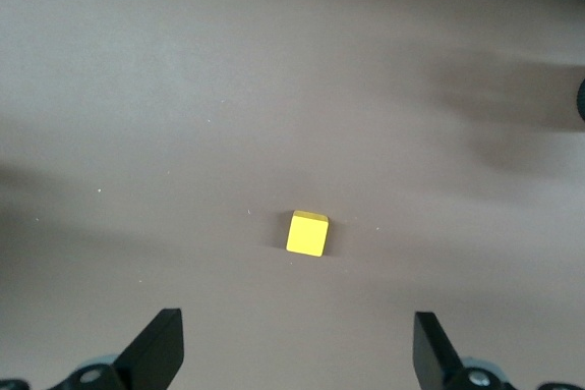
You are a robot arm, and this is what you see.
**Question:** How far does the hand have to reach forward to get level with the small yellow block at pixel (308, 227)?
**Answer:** Around 368 mm forward.

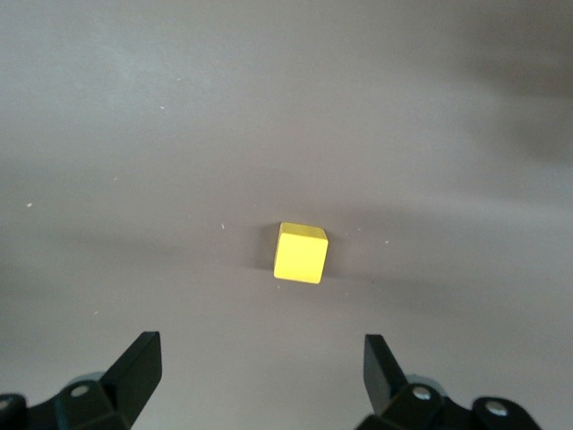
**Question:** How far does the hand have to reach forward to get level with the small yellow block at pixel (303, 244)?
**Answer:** Around 192 mm forward.

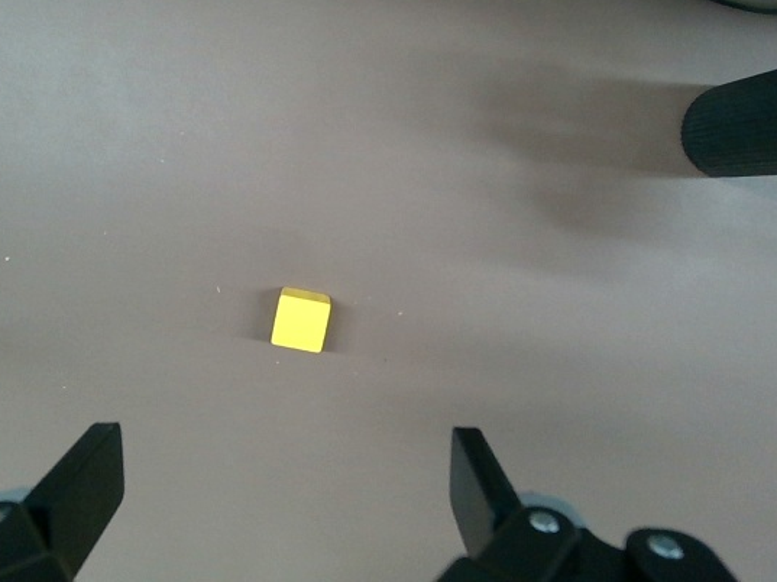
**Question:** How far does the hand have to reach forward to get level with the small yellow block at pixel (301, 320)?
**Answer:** Around 370 mm forward.

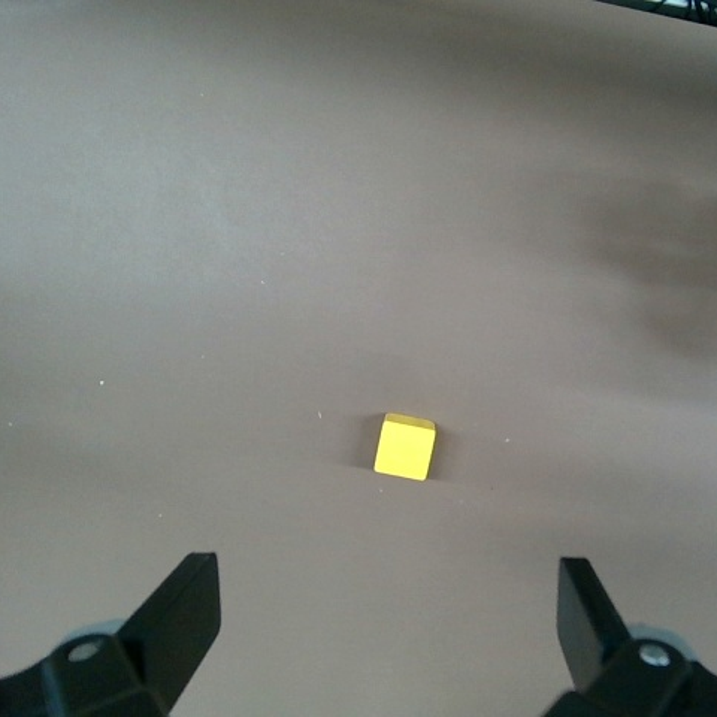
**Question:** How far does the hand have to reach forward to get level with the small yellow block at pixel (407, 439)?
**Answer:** Around 370 mm forward.

